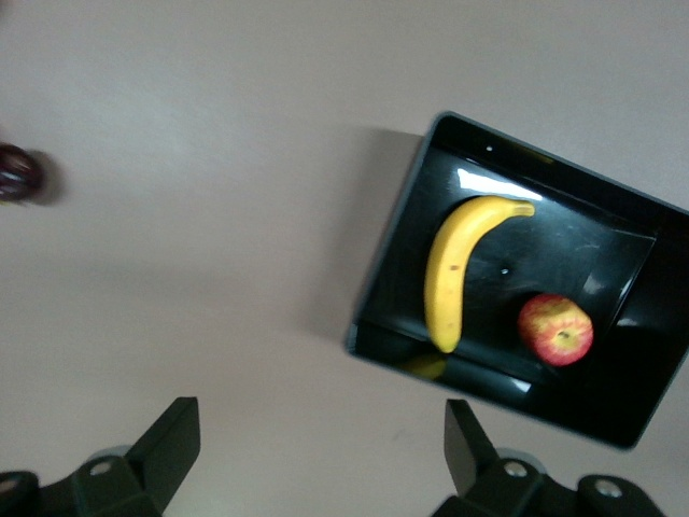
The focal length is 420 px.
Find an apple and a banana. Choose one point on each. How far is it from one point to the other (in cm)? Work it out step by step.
Apple: at (553, 325), depth ≈ 42.9 cm
Banana: at (477, 215), depth ≈ 43.5 cm
Difference across the image ≈ 13.8 cm
Depth difference = 43.5 - 42.9 = 0.6 cm
Straight-line distance = √(difference across the image² + depth difference²) = √(13.8² + 0.6²) = 13.8 cm
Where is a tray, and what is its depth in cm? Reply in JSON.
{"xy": [604, 245], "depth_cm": 47.7}
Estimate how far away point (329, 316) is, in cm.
49.5
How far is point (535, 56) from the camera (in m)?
0.439
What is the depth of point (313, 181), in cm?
46.4
